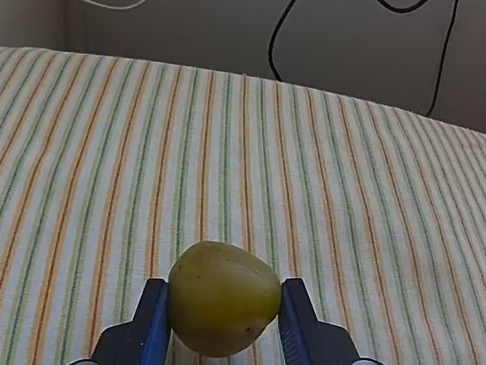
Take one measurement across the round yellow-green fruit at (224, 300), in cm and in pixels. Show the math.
Physical size: about 3.3 cm
Edge pixels: (224, 242), (224, 357)
Apparent size = 357 - 242 = 115 px
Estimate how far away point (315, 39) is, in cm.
41.0
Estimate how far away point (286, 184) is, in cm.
18.6
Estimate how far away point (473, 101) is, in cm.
46.1
